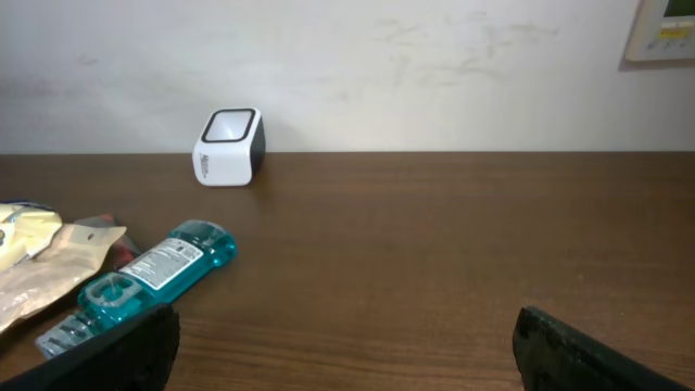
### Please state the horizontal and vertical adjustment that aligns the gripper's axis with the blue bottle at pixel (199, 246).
left: 14.9cm and down: 12.5cm

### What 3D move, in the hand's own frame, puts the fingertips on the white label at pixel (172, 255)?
left: 16.9cm, down: 12.5cm and forward: 21.3cm

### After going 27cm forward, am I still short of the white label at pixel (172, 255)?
no

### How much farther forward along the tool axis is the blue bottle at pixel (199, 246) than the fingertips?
23.0cm

